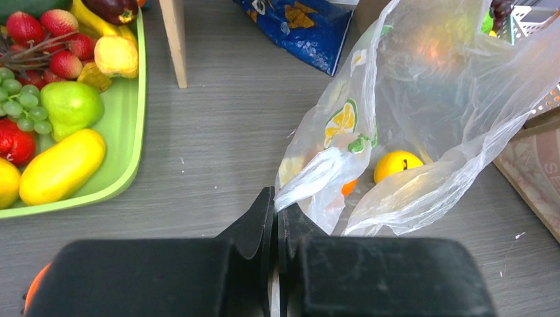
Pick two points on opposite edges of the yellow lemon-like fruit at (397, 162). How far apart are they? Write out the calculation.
Actual span ~ 6.8 cm
Opposite edges: (374, 172), (414, 155)
Apparent span = sqrt((414 - 374)**2 + (172 - 155)**2) = 43 px
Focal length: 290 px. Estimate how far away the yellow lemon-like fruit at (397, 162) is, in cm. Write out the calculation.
Distance = focal length * actual span / apparent span = 290 * 6.8 / 43 = 45.9 cm
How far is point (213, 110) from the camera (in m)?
0.489
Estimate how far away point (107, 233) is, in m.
0.386
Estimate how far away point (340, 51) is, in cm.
58.6
